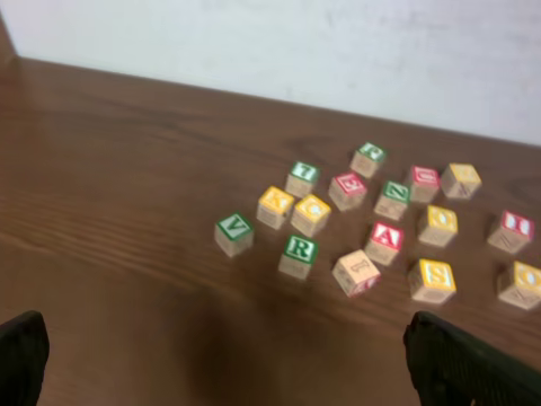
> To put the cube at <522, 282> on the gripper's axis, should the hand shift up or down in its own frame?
down
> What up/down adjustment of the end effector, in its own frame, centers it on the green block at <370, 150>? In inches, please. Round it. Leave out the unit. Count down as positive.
+3
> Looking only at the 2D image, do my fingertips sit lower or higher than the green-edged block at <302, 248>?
Lower.
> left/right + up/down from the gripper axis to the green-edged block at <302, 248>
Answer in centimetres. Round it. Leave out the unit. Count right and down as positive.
+8, +13
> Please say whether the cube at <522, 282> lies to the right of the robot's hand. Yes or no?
Yes.
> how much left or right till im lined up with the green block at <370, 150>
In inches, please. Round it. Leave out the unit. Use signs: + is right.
+7
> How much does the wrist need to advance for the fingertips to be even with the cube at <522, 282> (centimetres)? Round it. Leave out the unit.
21
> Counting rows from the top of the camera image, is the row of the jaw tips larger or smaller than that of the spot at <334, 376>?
Smaller.
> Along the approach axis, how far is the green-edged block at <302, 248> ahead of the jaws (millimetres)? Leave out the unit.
240
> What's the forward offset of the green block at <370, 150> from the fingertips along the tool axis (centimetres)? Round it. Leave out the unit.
38
